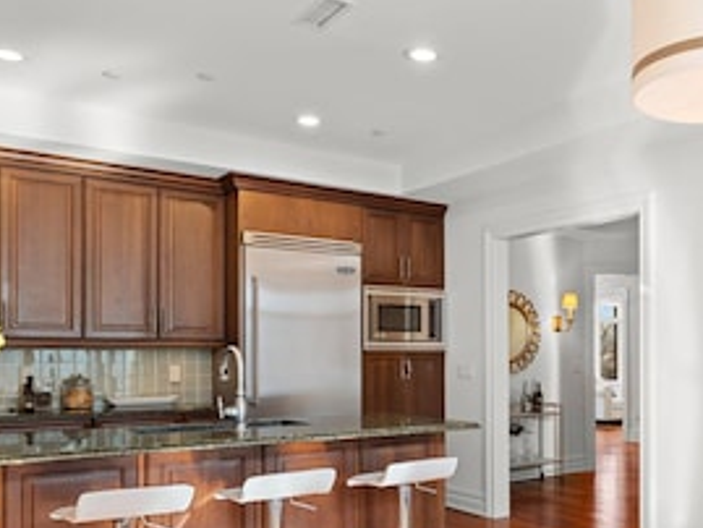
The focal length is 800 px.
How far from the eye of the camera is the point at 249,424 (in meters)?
4.32

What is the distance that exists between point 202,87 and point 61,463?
7.70ft

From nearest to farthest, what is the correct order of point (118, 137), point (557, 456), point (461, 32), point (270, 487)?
point (270, 487)
point (461, 32)
point (118, 137)
point (557, 456)

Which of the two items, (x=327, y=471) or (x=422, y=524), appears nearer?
(x=327, y=471)

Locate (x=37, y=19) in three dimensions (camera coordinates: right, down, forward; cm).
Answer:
(-131, -103, 404)

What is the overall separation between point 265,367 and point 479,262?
5.87 feet

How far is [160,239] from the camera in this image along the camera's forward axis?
5.75 metres

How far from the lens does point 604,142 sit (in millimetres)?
4603

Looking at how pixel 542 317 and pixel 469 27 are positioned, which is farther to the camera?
pixel 542 317

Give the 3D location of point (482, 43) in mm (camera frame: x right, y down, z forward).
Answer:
(643, -1039, 3943)

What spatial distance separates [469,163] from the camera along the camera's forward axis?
561cm

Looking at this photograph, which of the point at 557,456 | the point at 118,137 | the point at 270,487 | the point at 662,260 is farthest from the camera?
the point at 557,456

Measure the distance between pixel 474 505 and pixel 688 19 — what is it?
4864mm

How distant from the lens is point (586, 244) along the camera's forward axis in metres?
9.13

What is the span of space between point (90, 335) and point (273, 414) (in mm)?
1208

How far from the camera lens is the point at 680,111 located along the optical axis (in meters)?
2.08

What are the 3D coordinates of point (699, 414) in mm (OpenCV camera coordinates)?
(1962, 841, 4216)

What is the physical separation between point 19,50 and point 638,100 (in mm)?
3372

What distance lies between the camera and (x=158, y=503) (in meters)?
2.99

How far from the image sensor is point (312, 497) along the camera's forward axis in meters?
3.86

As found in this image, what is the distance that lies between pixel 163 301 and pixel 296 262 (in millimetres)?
896

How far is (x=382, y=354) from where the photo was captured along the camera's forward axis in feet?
20.2

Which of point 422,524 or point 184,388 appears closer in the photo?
point 422,524
